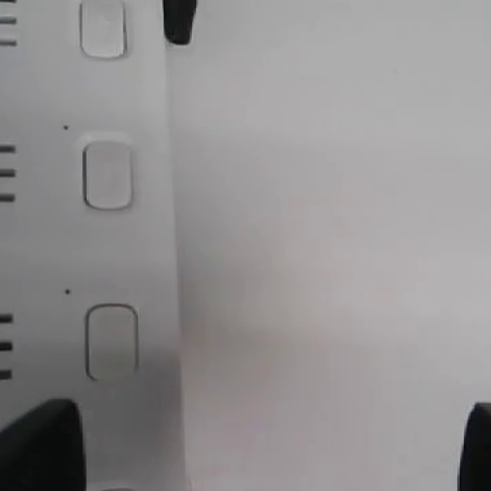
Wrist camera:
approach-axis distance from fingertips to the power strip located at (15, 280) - 47 millimeters
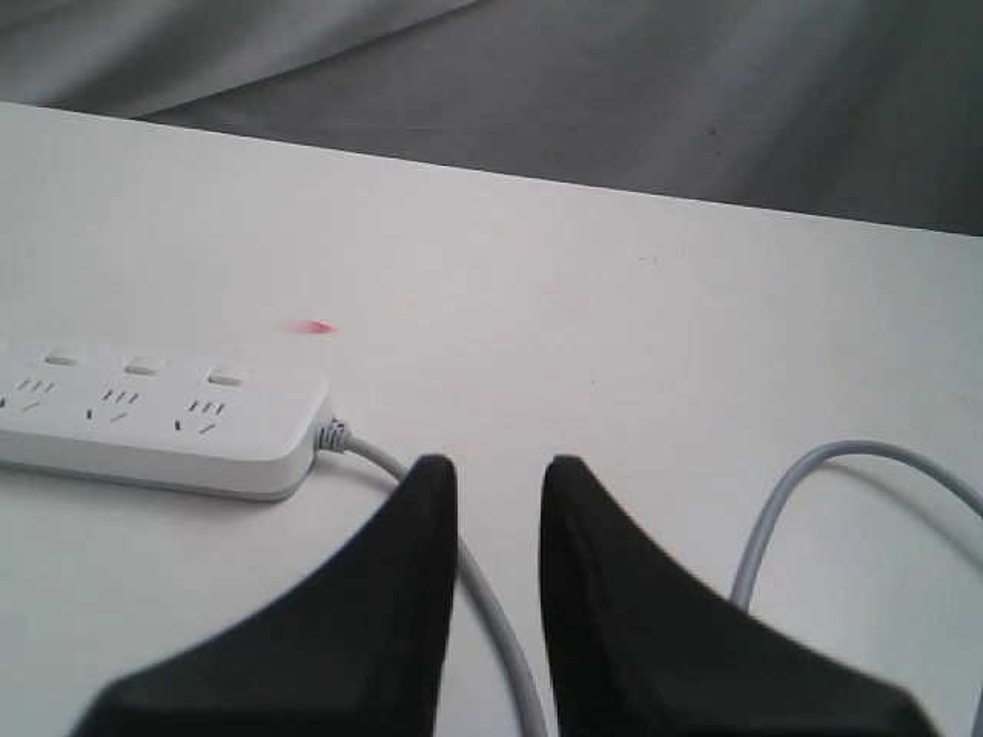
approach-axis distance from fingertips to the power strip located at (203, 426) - 214 millimeters
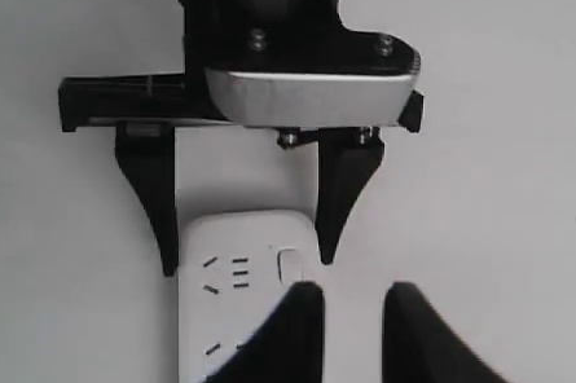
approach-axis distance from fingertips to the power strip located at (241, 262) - 189 millimeters
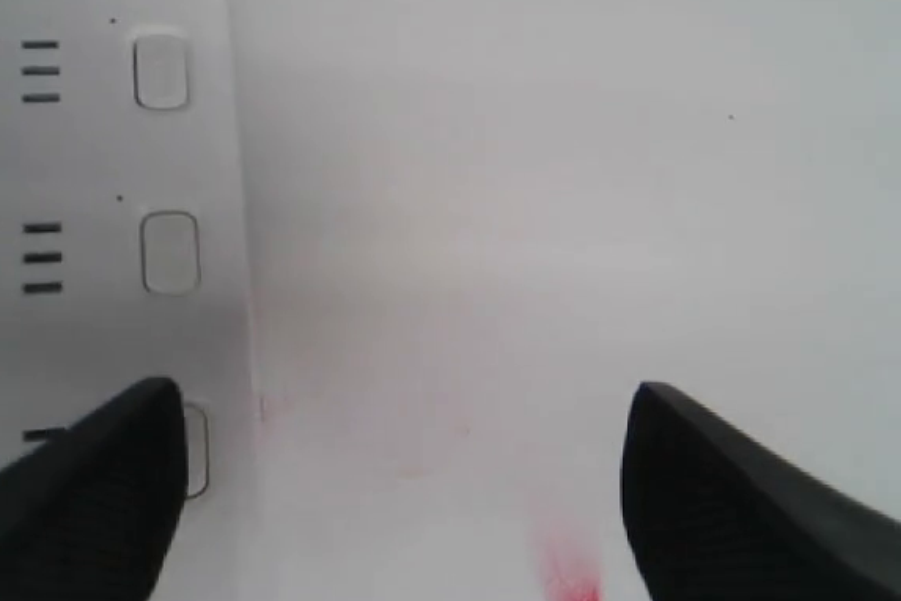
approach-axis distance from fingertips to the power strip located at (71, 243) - 57 millimeters
